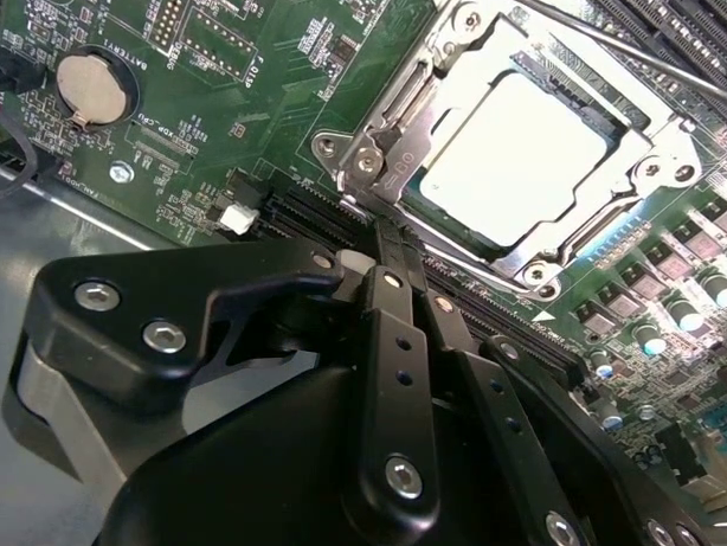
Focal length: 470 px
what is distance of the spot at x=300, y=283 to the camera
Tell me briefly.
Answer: 10.2 cm from the camera.
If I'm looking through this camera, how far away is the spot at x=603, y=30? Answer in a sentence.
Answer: It's roughly 12.2 cm from the lens.
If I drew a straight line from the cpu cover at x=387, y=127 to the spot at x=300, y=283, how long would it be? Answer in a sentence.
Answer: They're about 5.9 cm apart.
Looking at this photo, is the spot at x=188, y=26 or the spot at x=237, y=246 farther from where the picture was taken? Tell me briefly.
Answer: The spot at x=188, y=26.
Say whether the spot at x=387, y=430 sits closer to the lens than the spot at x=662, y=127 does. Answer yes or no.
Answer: yes
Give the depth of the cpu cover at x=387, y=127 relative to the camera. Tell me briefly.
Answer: Maybe 13.5 cm.
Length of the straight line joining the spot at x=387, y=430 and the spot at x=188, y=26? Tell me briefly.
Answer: roughly 12.0 cm
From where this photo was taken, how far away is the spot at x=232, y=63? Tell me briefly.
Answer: Roughly 13.3 cm from the viewpoint.
